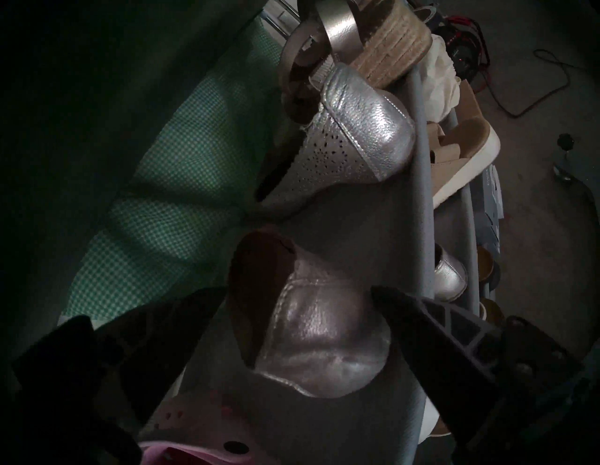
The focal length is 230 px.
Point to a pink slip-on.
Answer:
(182, 451)

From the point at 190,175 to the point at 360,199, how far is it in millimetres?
239

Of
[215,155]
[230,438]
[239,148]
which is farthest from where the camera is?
[239,148]

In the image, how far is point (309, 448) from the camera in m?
0.120

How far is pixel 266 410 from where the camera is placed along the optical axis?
6.35 inches

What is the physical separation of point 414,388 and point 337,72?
17.6cm

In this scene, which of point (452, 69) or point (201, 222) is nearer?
point (201, 222)

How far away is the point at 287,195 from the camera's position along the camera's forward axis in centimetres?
21.5

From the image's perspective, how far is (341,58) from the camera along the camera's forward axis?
0.177m

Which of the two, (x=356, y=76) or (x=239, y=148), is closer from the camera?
(x=356, y=76)

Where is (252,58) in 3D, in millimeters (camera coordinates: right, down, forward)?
(-94, -346, 419)

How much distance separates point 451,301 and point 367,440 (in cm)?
19.8

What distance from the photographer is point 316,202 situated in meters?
0.238

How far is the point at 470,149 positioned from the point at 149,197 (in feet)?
1.320

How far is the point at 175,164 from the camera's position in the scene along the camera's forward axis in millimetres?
291

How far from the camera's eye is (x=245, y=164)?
15.07 inches

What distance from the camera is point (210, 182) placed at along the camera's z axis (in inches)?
12.86

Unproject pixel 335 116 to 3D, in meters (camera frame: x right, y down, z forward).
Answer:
(0.022, -0.069, 0.133)
